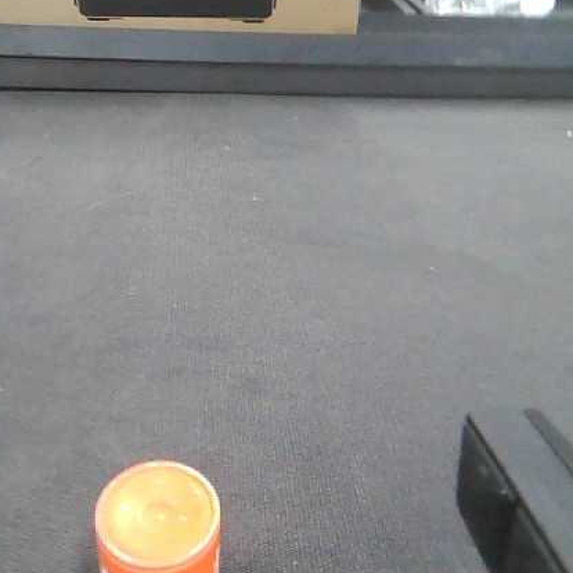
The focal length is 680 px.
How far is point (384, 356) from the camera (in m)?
0.445
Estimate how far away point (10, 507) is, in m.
0.339
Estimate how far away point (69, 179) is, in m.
0.642
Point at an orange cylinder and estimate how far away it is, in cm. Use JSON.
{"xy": [158, 507], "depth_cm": 26.5}
